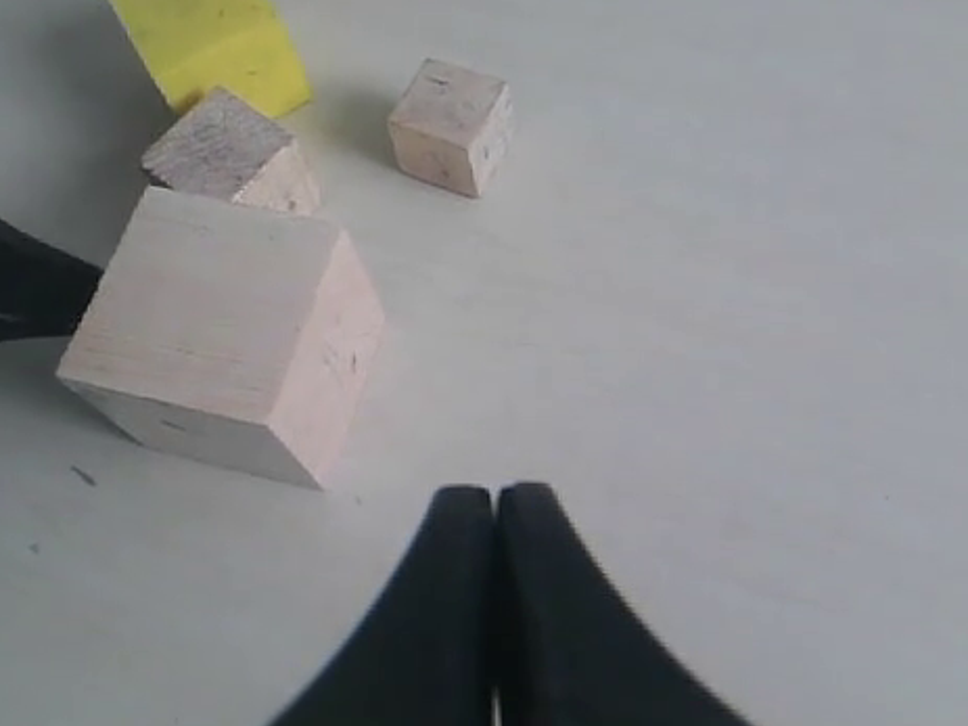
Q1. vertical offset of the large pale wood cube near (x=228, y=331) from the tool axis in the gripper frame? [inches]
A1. For the arm to point straight at the large pale wood cube near (x=228, y=331), its up/down shift in the tool frame is 2.7 in down.

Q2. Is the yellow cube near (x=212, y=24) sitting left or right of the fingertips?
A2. With respect to the fingers, the yellow cube near (x=212, y=24) is located on the left.

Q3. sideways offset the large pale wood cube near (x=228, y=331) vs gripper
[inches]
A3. Measured sideways from the fingers, the position of the large pale wood cube near (x=228, y=331) is 3.4 in to the left.

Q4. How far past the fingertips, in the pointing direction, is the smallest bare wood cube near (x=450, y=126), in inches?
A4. Moving straight along its axis, the tool tip reaches the level of the smallest bare wood cube near (x=450, y=126) after 13.0 in.

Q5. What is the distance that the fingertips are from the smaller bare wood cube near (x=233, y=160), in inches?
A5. The smaller bare wood cube near (x=233, y=160) is located 12.8 in from the end effector's fingertips.

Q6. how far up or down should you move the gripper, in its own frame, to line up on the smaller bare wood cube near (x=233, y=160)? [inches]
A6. The TCP, moving up or down in the tool frame to center on the smaller bare wood cube near (x=233, y=160), needs to go 1.1 in down.

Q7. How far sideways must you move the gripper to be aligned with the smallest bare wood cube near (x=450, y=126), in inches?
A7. The side offset from the fingertips to the smallest bare wood cube near (x=450, y=126) works out to 0.4 in to the left.

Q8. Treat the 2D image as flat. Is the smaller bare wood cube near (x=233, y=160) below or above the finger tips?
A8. The smaller bare wood cube near (x=233, y=160) appears above the finger tips in the 2D image.

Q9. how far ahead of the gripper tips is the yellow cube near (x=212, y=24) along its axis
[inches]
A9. Counting only the direction the gripper points, the yellow cube near (x=212, y=24) is ahead of the jaw tips by 14.3 in.

